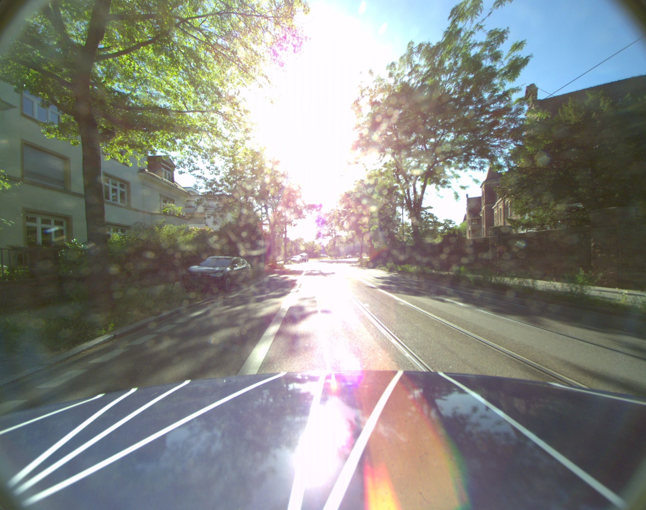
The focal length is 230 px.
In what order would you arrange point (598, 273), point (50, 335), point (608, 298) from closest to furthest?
point (50, 335) → point (608, 298) → point (598, 273)

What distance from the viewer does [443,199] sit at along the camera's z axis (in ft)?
60.9

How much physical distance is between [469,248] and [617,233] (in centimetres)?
747

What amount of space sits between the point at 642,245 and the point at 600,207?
6.59 meters

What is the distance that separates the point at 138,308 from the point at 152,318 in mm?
649

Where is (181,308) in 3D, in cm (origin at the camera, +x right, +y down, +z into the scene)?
(-460, 164, 733)

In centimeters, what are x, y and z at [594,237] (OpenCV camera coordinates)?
(989, -73, 830)

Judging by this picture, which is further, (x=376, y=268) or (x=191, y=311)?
(x=376, y=268)

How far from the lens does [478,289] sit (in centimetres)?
949

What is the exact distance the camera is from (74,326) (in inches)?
192

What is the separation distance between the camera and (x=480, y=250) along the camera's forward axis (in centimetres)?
1412

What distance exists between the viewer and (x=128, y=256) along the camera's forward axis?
10083mm

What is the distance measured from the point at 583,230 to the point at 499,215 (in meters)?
46.0

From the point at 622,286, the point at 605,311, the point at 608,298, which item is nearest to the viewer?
the point at 605,311

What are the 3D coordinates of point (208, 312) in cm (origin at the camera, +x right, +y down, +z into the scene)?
(-371, 175, 724)

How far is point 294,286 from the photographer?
12.3 meters

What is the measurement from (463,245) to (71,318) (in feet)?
63.1

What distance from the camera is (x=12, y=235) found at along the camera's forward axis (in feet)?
32.8

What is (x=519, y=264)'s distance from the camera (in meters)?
11.5

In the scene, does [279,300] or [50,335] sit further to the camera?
[279,300]

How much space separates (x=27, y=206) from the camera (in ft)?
34.6

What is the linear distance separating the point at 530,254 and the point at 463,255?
5.00 metres

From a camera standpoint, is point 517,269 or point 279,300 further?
point 517,269
